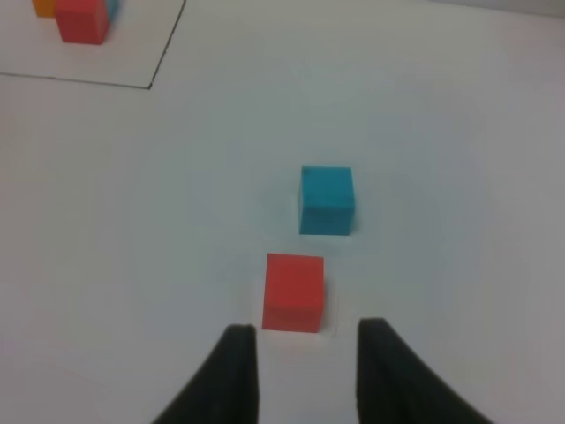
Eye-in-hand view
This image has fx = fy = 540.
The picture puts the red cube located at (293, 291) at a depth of 36 cm.
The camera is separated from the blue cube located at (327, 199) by 41 cm.
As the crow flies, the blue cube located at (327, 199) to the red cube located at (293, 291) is 8 cm.
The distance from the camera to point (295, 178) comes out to 47 cm.
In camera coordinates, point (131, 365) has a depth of 36 cm.
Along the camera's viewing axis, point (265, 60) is 58 cm out.
